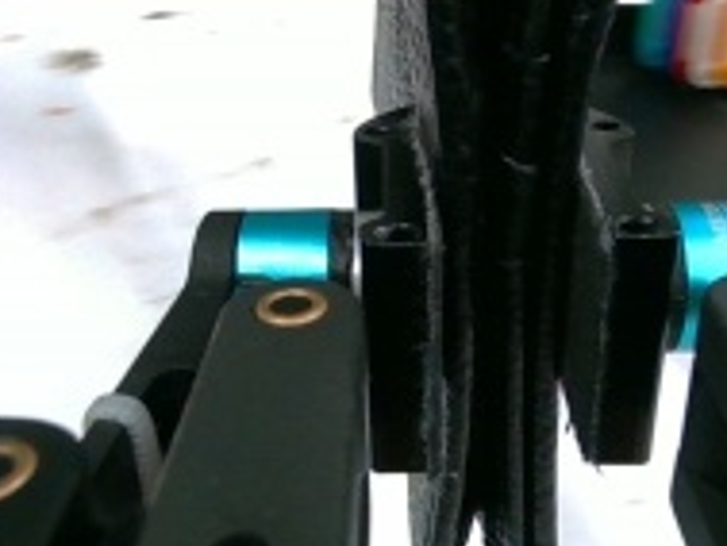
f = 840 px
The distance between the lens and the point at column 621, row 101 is 0.392 metres.
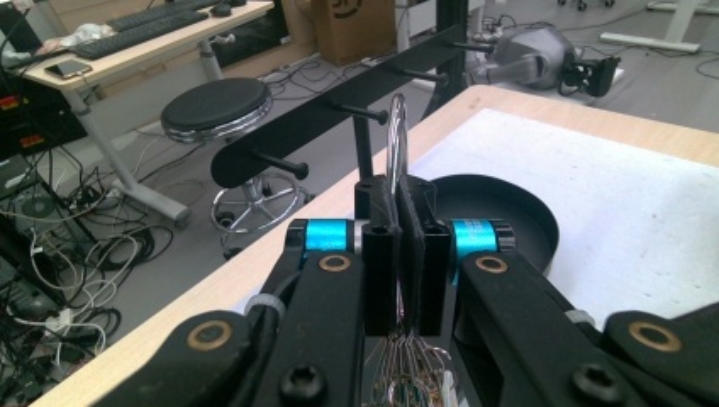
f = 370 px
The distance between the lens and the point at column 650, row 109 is 1.662 metres.
